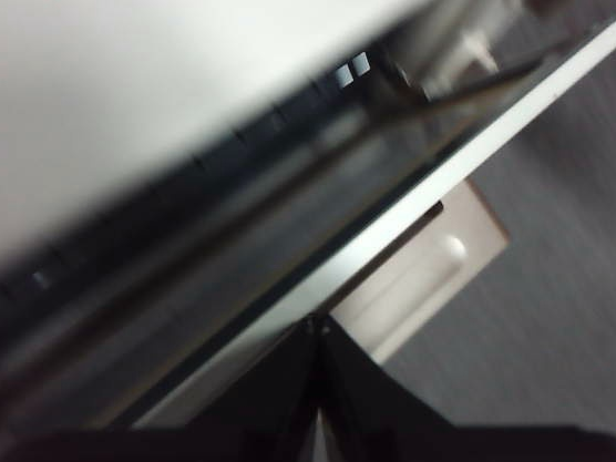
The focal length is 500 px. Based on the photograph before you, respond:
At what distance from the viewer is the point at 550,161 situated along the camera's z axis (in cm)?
35.7

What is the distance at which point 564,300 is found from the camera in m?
0.332

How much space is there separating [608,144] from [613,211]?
0.167ft

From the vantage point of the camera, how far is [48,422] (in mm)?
273

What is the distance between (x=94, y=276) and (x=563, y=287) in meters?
0.295

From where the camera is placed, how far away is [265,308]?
0.388ft

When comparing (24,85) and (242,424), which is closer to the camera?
(242,424)

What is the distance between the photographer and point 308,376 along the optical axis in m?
0.101

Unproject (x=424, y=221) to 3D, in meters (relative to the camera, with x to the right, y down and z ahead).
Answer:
(0.040, -0.003, 0.170)

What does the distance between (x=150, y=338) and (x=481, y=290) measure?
208mm

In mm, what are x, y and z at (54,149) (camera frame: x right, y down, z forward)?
(-59, -19, 120)

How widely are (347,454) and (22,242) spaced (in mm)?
88

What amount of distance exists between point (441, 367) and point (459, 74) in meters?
0.174

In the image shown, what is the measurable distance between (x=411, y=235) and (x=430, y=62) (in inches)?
4.47

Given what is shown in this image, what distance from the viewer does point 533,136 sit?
360 millimetres

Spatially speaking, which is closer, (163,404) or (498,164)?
(163,404)

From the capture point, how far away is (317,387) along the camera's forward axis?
0.372ft

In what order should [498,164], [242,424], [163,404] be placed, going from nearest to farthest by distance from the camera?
[242,424]
[163,404]
[498,164]

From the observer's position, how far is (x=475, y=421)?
1.005ft

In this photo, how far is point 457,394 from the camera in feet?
1.012

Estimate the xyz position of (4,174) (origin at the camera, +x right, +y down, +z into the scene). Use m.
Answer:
(-0.070, -0.013, 0.119)

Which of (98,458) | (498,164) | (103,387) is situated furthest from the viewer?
(498,164)

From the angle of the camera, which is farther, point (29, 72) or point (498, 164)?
point (498, 164)
